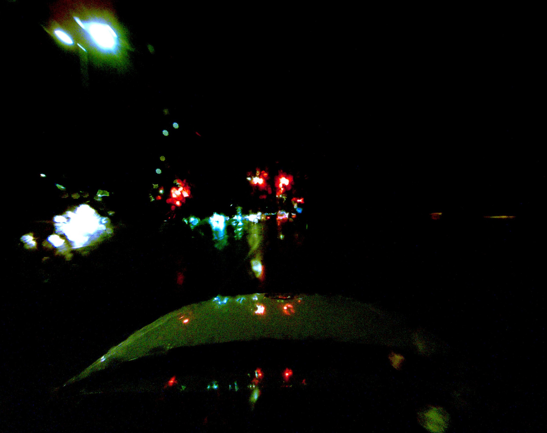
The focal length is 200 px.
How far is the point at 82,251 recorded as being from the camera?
811 centimetres

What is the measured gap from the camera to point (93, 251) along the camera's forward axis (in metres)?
8.19

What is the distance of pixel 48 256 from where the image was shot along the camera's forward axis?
7112 mm

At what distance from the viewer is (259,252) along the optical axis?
320 inches

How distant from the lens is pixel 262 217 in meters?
40.4

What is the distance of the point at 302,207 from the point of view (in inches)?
1129

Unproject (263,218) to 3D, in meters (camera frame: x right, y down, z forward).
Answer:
(-2.70, 0.61, 40.28)

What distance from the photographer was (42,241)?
12.6 metres

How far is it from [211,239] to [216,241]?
0.94 meters

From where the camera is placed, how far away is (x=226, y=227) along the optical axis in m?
37.8

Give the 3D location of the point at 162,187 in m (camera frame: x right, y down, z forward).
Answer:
(-25.09, -5.97, 44.77)

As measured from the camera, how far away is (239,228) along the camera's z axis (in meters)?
38.2

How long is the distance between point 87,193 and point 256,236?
9155 millimetres

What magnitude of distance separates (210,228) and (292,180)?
1295 centimetres

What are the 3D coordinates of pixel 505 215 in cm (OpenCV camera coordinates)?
(315, 0, 282)
